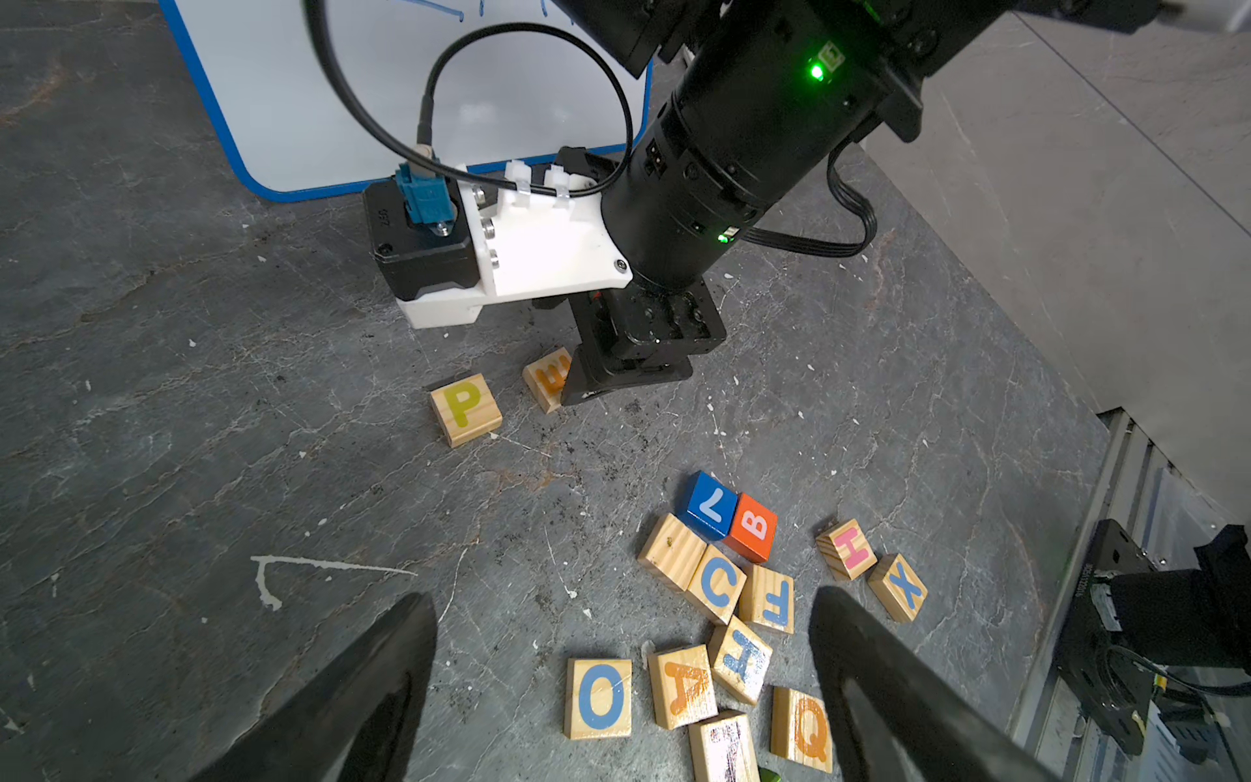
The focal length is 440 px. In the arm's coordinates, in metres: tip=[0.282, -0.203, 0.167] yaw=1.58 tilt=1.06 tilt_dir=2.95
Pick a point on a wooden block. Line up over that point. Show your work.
Wooden block: at (466, 408)
Going straight down, the gripper lands at: (521, 644)
Gap right in the image: about -0.046 m
Gap up in the image: about 0.105 m
Image right, in the arm's axes = (cos(yaw), sin(yaw)) = (cos(1.58), sin(1.58)) = (-0.009, 1.000)
Image up, in the arm's axes = (-sin(yaw), cos(yaw)) = (-1.000, -0.009)
Move = gap right * image right + gap up * image up = -0.046 * (-0.009, 1.000) + 0.105 * (-1.000, -0.009) = (-0.105, -0.047) m
New position = tip + move = (0.282, -0.203) + (-0.105, -0.047) = (0.177, -0.250) m
Distance to move = sqrt((-0.105)^2 + (-0.047)^2) = 0.115 m
Lined up before the move (within 0.02 m)? 0.115 >= 0.02, so no
